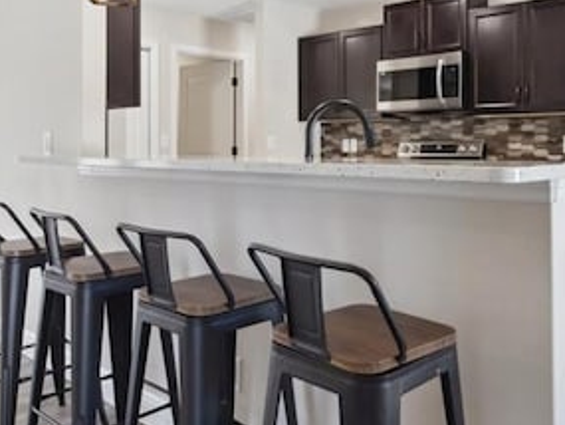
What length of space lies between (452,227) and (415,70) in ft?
10.8

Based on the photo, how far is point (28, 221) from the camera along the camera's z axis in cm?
355

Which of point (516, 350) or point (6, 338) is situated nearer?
point (516, 350)

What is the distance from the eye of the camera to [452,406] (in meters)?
1.48

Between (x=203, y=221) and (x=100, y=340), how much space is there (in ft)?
1.76

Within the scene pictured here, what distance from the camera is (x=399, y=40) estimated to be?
4.76m

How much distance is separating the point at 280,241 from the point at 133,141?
397 cm

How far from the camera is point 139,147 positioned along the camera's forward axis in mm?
5815

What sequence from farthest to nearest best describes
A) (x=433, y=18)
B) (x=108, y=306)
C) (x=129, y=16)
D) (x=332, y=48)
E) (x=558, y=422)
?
(x=332, y=48), (x=433, y=18), (x=129, y=16), (x=108, y=306), (x=558, y=422)

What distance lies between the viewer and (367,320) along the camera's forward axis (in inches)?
60.9

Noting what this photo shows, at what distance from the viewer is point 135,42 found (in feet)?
11.2

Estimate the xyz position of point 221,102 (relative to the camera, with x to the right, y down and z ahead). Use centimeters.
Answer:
(-64, -120, 664)

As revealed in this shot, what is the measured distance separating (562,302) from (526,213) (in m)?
0.23

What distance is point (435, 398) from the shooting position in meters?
1.71

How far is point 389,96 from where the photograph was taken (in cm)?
481

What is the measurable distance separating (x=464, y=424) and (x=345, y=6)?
4.74 metres

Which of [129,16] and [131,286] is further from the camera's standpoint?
[129,16]

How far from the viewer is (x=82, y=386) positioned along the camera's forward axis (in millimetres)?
2150

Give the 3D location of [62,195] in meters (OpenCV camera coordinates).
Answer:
(-1.10, -0.10, 3.23)

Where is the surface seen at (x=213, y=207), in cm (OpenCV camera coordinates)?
(-25, -3, 233)

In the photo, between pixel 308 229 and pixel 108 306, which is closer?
pixel 308 229

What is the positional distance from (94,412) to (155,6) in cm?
450

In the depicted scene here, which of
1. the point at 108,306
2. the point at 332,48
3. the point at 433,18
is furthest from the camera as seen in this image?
the point at 332,48
